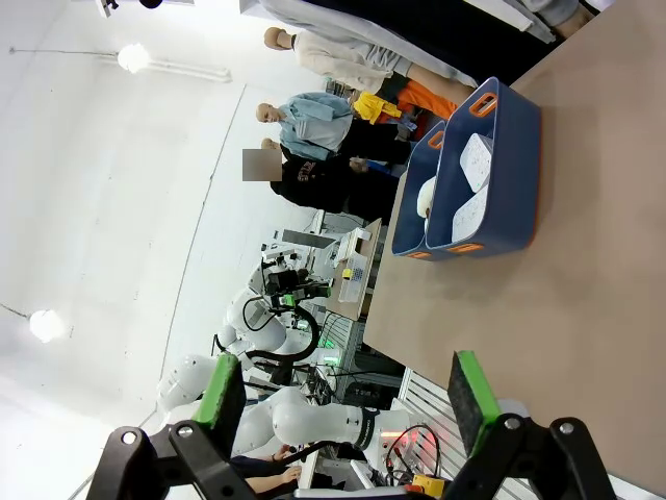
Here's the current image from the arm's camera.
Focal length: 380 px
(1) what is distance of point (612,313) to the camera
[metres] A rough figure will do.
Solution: 0.32 metres
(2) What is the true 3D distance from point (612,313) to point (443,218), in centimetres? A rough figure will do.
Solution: 38 centimetres
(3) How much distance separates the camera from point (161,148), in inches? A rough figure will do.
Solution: 167 inches
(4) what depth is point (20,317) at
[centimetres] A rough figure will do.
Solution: 347 centimetres
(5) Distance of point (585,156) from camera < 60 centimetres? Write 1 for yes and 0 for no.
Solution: 1
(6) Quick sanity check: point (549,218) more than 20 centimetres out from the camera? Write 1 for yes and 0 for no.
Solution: 1
